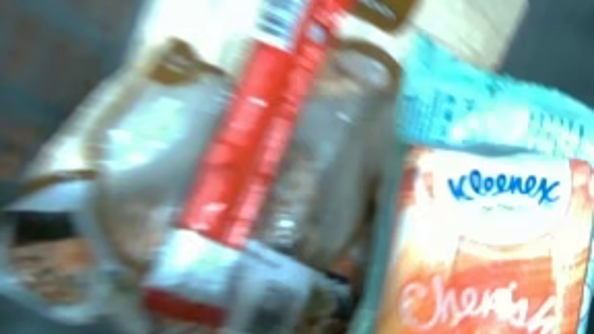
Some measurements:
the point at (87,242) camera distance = 29.0 centimeters.
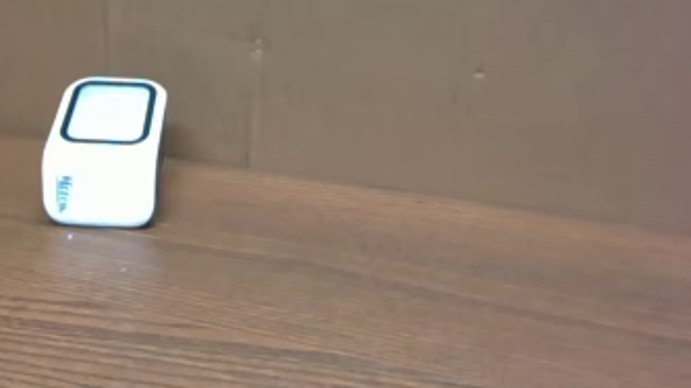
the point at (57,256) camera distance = 46.7 centimeters.
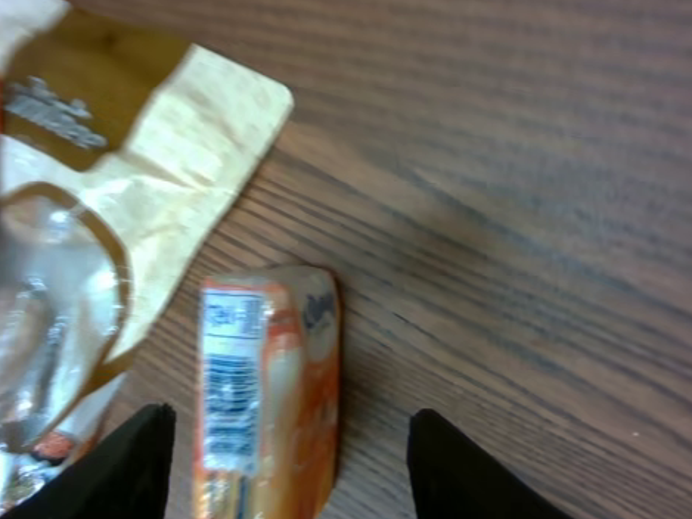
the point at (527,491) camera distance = 6.5 centimeters.
